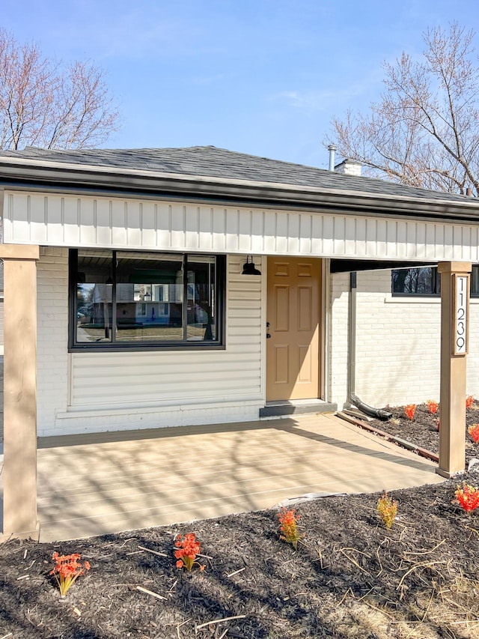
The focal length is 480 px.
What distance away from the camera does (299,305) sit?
688 centimetres

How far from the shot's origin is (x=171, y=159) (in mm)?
4387

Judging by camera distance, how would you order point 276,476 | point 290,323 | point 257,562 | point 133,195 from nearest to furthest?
point 257,562, point 133,195, point 276,476, point 290,323

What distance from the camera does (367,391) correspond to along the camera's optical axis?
7008mm

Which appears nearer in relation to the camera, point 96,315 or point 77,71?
point 96,315

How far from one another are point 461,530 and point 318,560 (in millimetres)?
1147

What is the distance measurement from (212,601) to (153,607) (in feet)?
1.00

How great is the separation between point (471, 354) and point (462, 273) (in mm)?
4079

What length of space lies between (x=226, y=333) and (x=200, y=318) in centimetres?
40

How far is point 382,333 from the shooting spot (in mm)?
7102

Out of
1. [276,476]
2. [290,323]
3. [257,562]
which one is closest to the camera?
[257,562]

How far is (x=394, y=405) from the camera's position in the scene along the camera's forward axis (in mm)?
7211

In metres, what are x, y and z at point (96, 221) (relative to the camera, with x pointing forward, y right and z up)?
(3.30, -0.99, 0.68)

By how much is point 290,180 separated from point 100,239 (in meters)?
1.71

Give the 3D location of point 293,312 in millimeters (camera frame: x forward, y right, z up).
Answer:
(6836, 768, 97)

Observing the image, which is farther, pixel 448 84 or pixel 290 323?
pixel 448 84

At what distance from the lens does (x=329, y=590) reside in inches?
103

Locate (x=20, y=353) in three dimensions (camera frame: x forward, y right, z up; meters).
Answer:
(3.15, -1.45, -0.22)

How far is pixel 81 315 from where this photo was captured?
572 cm

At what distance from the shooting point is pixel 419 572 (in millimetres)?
2818

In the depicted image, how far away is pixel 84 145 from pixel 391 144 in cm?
1167

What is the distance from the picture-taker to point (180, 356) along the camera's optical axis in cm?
613
